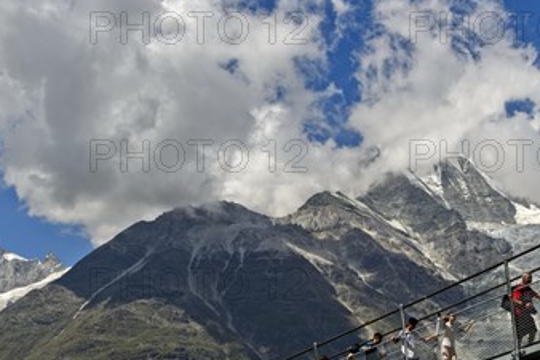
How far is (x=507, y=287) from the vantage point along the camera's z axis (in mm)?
27516

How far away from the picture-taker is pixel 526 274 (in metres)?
27.0

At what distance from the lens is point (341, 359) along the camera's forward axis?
3508 cm

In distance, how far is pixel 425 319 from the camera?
30.7 m

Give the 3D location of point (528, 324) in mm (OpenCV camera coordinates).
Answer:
(6895, 3845, 27150)

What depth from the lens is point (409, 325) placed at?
3031 cm

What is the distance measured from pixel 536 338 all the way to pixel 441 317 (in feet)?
9.58

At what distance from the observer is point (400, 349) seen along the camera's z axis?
31.1 metres

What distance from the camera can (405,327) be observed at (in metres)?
30.1

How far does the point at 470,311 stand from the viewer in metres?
30.0

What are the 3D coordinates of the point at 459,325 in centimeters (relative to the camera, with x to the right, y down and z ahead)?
(544, 418, 2913)

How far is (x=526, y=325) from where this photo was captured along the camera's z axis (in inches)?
1069

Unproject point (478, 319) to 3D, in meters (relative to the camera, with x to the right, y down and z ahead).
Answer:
(5.98, 3.99, 29.13)
